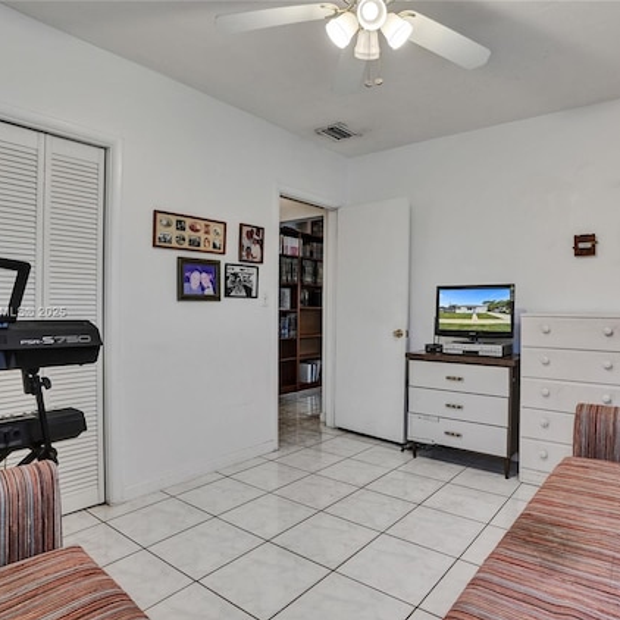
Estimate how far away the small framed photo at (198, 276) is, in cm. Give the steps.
Edge pixels: (176, 279), (221, 278)
Real size ≈ 29.1 cm
Apparent size = √((221 - 176)² + (279 - 278)²) = 45 px
Focal length ≈ 460 px
Distance = focal length × real size / apparent size = 460 × 29.1 / 45 = 297.5 cm
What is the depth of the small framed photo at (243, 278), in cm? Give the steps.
Edge pixels: (241, 263), (241, 298)
Real size ≈ 25.1 cm
Apparent size = 298 - 263 = 35 px
Distance = focal length × real size / apparent size = 460 × 25.1 / 35 = 329.9 cm
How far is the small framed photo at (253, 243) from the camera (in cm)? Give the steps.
Edge pixels: (251, 224), (250, 263)
Real size ≈ 28.7 cm
Apparent size = √((251 - 250)² + (263 - 224)²) = 39 px
Distance = focal length × real size / apparent size = 460 × 28.7 / 39 = 338.5 cm
